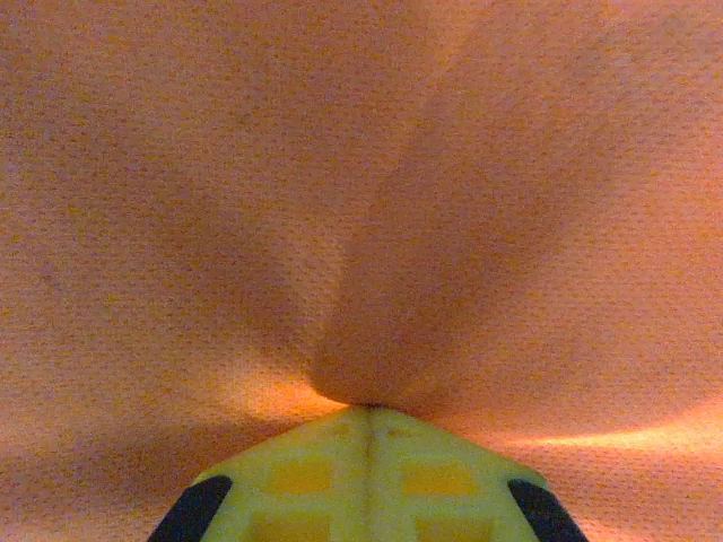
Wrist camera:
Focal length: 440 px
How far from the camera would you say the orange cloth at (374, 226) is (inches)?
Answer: Around 2.9 in.
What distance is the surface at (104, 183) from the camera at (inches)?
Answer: It's about 3.0 in away.
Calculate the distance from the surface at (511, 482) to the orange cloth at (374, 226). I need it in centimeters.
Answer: Looks like 4.4 cm.
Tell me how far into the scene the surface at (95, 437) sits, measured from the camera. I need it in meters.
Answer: Estimated at 0.083 m.
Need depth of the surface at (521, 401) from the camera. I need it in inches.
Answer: Maybe 3.2 in.
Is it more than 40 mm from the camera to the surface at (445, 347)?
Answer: Yes.
